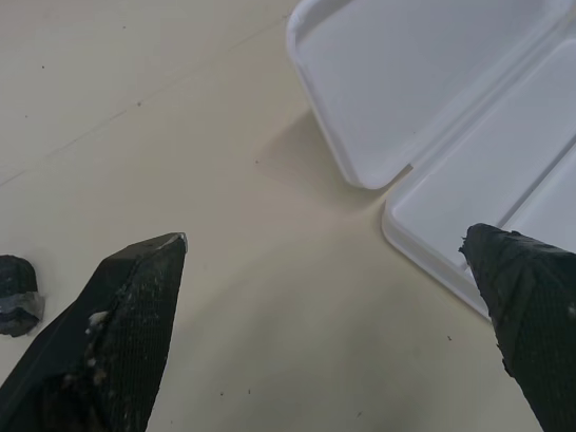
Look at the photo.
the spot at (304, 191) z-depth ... 0.215 m
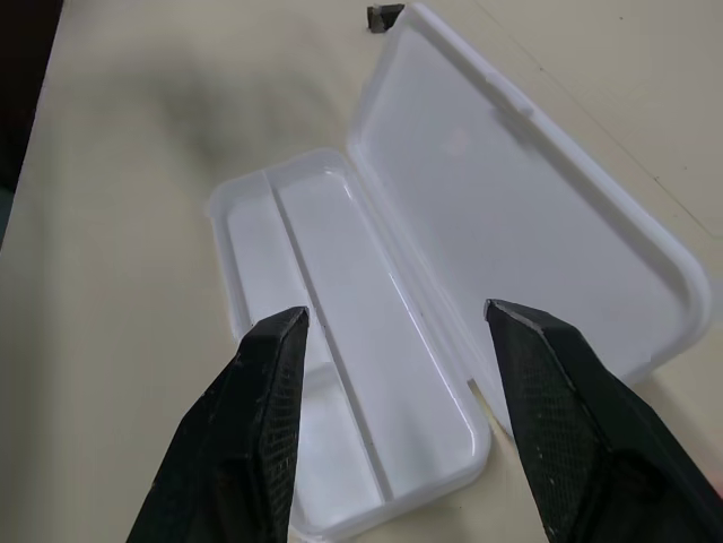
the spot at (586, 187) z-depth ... 0.135 m
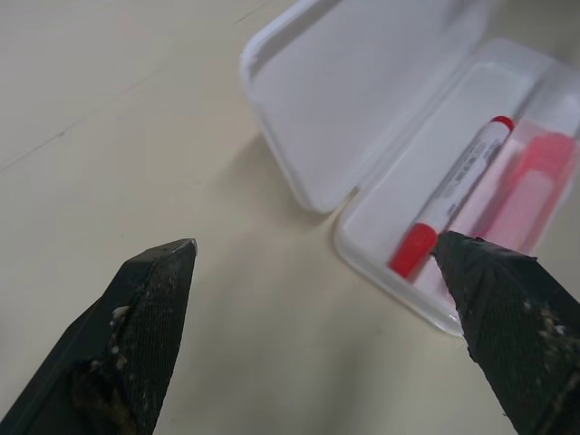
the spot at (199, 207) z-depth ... 0.199 m
